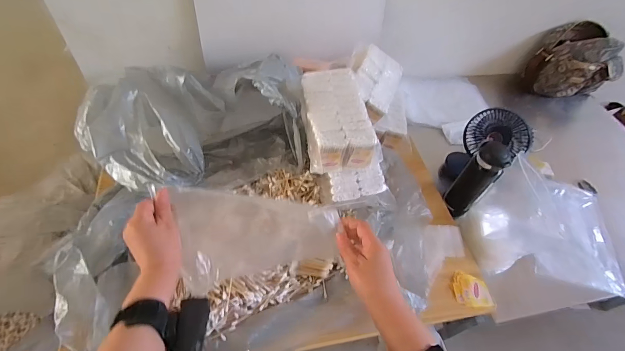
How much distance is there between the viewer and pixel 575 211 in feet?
2.819

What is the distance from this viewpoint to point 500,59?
131.5cm

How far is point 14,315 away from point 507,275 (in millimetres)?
1219

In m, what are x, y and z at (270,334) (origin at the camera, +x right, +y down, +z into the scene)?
(-0.073, 0.279, 0.573)

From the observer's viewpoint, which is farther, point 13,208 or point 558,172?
point 558,172

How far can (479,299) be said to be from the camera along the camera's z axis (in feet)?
2.109

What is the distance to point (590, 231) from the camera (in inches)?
32.30

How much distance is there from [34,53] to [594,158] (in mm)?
2809

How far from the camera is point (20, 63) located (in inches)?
73.87

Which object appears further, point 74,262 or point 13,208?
point 13,208

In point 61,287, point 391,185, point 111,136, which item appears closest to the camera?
point 61,287

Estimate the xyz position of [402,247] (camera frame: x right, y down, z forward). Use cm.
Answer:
(18.3, 14.8, 66.8)

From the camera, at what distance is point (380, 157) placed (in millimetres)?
633

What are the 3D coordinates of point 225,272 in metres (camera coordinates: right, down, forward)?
(-0.157, 0.176, 0.590)

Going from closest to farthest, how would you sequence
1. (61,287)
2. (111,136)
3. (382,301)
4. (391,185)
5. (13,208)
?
(382,301)
(61,287)
(111,136)
(391,185)
(13,208)

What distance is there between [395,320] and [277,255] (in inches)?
11.40

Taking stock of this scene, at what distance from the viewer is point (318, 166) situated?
1.975ft

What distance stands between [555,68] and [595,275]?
2.417 feet

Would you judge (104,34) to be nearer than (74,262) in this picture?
No

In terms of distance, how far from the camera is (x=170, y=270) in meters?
0.436

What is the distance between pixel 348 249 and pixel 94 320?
41.2cm

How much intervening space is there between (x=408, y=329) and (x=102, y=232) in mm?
535

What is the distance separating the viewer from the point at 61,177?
108.9cm
